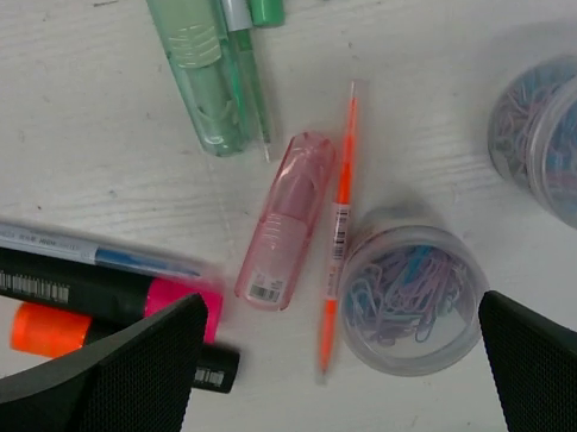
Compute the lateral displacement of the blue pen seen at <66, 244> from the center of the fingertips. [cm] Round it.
13cm to the left
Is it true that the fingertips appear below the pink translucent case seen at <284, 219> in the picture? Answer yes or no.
yes
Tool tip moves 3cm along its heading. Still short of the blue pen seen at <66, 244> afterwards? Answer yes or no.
yes
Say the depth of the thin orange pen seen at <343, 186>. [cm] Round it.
about 20cm
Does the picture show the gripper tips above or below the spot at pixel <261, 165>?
below
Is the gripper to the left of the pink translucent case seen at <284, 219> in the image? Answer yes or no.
no
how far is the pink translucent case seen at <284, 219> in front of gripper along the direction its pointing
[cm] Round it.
about 5cm
